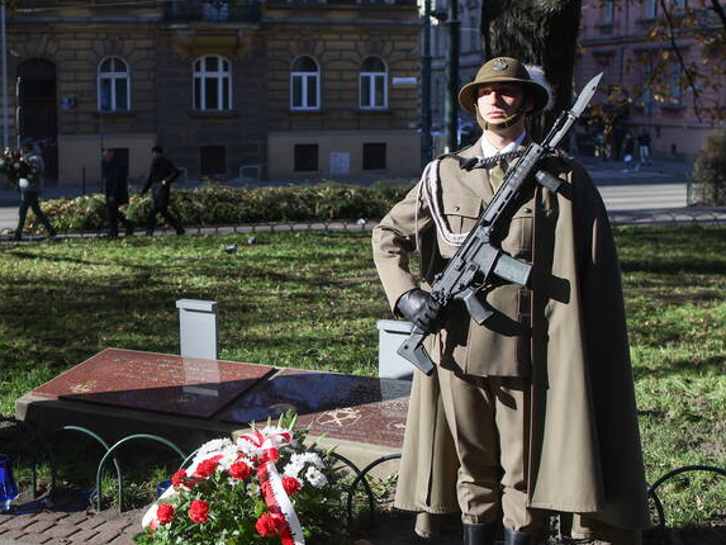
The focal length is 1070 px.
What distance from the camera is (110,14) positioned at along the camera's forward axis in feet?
106

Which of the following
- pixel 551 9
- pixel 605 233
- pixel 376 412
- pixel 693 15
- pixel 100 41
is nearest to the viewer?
pixel 605 233

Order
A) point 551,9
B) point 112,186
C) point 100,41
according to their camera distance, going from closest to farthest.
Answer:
point 551,9, point 112,186, point 100,41

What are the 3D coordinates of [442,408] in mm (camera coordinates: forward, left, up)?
(4254, -302, -526)

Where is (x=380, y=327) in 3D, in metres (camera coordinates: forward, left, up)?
(6.11, -0.09, -0.31)

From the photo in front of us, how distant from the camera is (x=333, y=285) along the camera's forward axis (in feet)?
38.7

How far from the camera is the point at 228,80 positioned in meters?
34.2

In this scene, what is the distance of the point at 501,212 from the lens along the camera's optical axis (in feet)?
13.2

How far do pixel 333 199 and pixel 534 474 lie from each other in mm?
15945

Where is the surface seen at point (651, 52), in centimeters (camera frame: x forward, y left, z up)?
(1569, -410, 316)

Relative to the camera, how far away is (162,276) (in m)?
12.4

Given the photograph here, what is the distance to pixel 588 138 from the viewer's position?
48411 mm

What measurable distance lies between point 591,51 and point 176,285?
39435mm

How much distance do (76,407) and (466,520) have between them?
269 cm

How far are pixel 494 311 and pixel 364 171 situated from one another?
32.6m

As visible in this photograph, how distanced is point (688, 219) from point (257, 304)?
12.5 meters

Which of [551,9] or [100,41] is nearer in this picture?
[551,9]

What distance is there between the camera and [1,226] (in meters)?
21.7

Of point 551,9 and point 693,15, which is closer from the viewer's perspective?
point 551,9

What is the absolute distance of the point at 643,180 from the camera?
3561 cm

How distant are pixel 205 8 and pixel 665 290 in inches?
937

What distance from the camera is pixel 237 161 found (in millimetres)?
34597

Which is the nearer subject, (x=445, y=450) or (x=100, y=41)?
(x=445, y=450)
